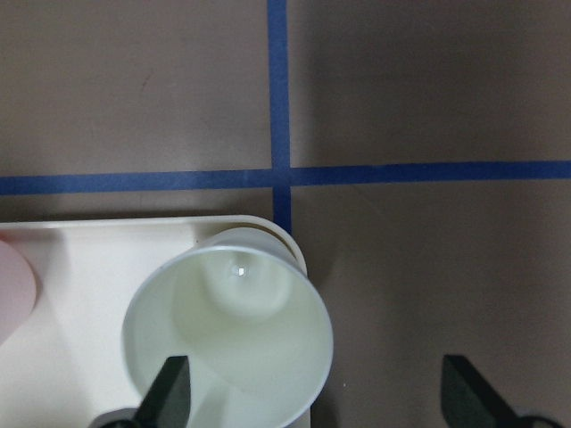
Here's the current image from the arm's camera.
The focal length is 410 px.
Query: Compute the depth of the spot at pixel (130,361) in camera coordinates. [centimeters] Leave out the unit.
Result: 15.7
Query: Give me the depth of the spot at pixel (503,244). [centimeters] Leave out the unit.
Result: 23.3
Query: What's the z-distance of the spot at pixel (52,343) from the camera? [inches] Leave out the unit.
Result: 9.3
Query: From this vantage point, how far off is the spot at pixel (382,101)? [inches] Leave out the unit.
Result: 8.6
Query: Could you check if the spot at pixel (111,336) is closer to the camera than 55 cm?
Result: yes
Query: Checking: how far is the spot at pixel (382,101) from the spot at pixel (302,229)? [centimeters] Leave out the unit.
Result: 8.1
